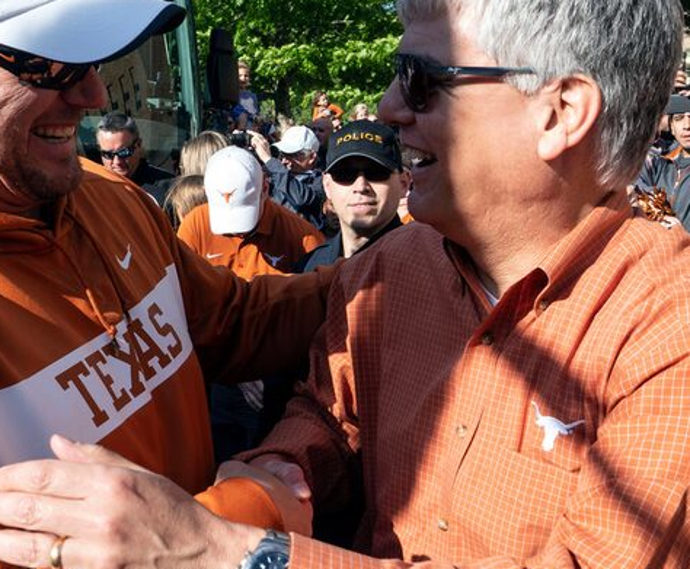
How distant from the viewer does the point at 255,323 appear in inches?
83.9

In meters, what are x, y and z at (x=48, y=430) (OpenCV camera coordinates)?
(-0.46, 0.22, 1.40)

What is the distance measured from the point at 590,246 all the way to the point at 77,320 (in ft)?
2.85

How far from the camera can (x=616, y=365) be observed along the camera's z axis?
56.0 inches

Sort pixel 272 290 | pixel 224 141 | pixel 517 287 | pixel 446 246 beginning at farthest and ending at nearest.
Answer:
pixel 224 141 → pixel 272 290 → pixel 446 246 → pixel 517 287

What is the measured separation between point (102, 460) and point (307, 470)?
70cm

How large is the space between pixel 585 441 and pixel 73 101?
1.00 m

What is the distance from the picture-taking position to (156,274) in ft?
6.16

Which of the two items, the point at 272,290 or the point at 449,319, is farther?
the point at 272,290

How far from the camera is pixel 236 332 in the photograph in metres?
2.14

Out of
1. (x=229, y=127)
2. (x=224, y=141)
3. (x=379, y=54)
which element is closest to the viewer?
(x=224, y=141)

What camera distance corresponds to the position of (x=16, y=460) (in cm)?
135

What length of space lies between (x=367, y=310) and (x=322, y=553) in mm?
766

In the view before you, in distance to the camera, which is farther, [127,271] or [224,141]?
[224,141]

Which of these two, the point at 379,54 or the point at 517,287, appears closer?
the point at 517,287

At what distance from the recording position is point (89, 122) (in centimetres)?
605

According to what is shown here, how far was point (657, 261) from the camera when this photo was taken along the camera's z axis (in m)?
1.50

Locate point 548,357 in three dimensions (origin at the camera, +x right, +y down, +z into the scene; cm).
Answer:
(32, 12, 150)

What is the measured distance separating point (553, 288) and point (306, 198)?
20.2 ft

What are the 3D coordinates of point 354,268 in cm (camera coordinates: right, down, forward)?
(2, -3, 200)

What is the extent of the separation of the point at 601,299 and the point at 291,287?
0.89 m

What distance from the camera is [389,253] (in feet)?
6.35

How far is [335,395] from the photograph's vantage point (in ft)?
6.31
